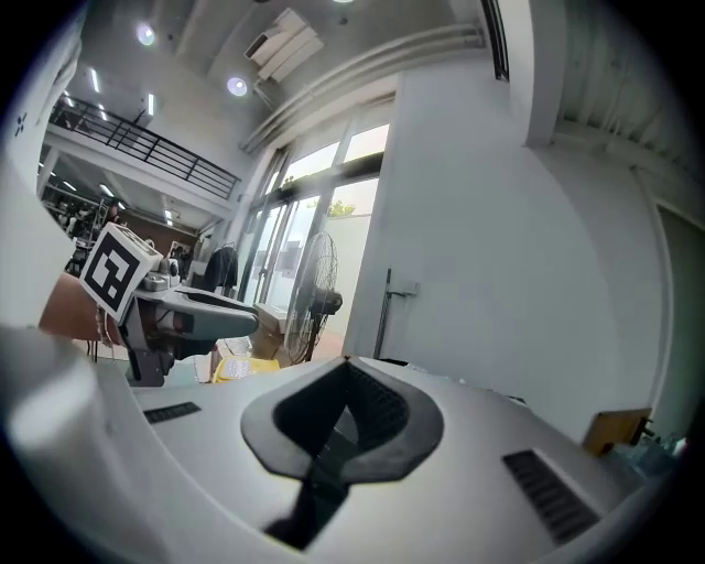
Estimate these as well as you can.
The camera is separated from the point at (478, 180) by 0.838 m.
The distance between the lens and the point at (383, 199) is 1.222 m.
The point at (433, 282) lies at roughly 0.908 m from the camera.
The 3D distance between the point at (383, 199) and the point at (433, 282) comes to 0.743 m.
